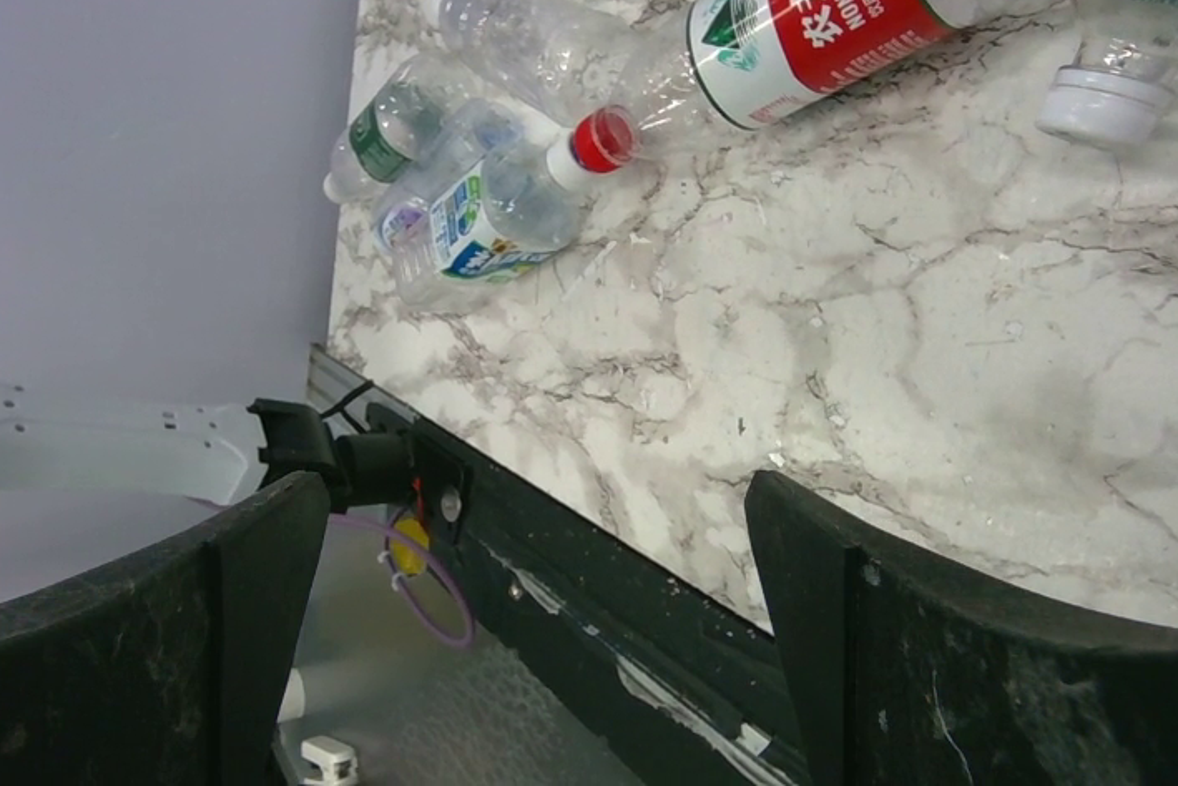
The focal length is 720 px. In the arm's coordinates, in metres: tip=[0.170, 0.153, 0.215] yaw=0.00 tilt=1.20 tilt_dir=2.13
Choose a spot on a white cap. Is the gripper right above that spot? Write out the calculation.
White cap: at (1100, 112)
Spot straight below the gripper: (981, 446)
Gap right in the image ≈ 0.055 m
Gap up in the image ≈ 0.099 m
Image right, in the arm's axes = (cos(yaw), sin(yaw)) = (cos(0.00), sin(0.00)) = (1.000, 0.000)
Image up, in the arm's axes = (-sin(yaw), cos(yaw)) = (0.000, 1.000)
Move = gap right * image right + gap up * image up = 0.055 * (1.000, 0.000) + 0.099 * (0.000, 1.000) = (0.055, 0.099) m
Target = tip + move = (0.170, 0.153) + (0.055, 0.099) = (0.225, 0.252) m
Length of the move = sqrt(0.055^2 + 0.099^2) = 0.113 m
Lined up (within 0.02 m)? 0.113 >= 0.02, so no
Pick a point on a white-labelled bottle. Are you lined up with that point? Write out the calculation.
White-labelled bottle: at (504, 220)
Spot straight below the gripper: (981, 446)
Gap right in the image ≈ -0.239 m
Gap up in the image ≈ 0.129 m
Image right, in the arm's axes = (cos(yaw), sin(yaw)) = (cos(0.00), sin(0.00)) = (1.000, 0.000)
Image up, in the arm's axes = (-sin(yaw), cos(yaw)) = (0.000, 1.000)
Move = gap right * image right + gap up * image up = -0.239 * (1.000, 0.000) + 0.129 * (0.000, 1.000) = (-0.239, 0.129) m
Target = tip + move = (0.170, 0.153) + (-0.239, 0.129) = (-0.069, 0.282) m
Length of the move = sqrt((-0.239)^2 + 0.129^2) = 0.272 m
Lined up (within 0.02 m)? 0.272 >= 0.02, so no
